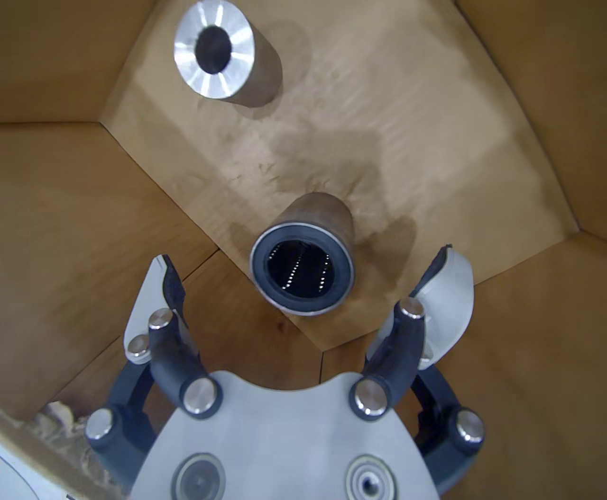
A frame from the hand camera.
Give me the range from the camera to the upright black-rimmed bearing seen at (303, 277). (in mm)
121 mm.
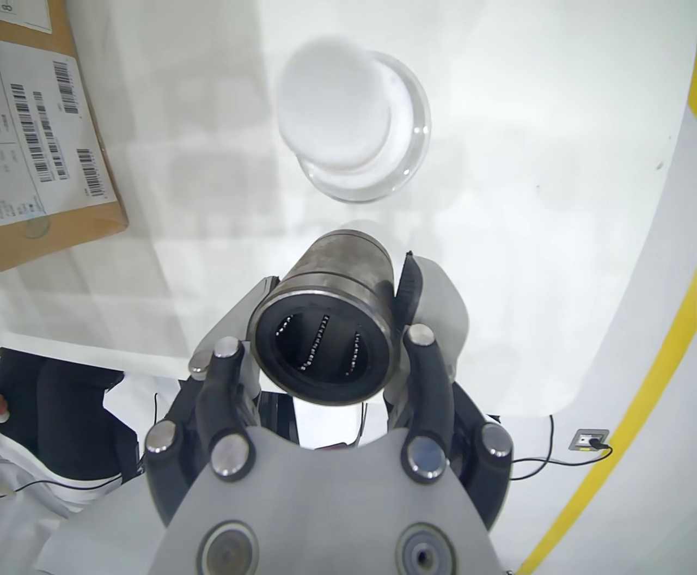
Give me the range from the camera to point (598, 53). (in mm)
115 mm.
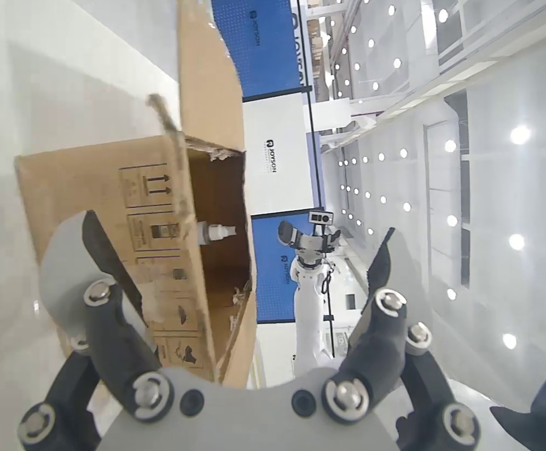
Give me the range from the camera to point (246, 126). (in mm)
3094 mm.
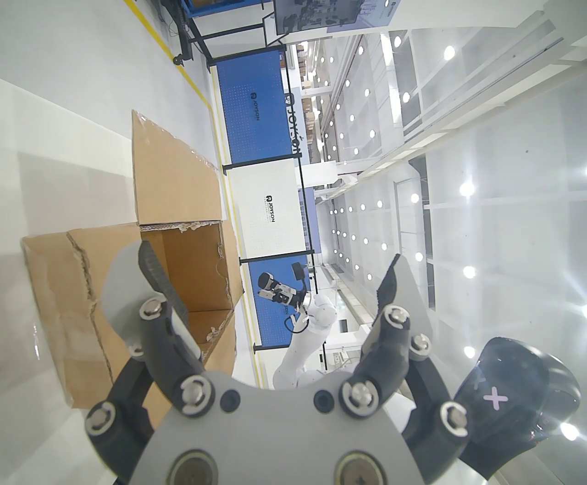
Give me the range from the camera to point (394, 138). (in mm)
4697 mm.
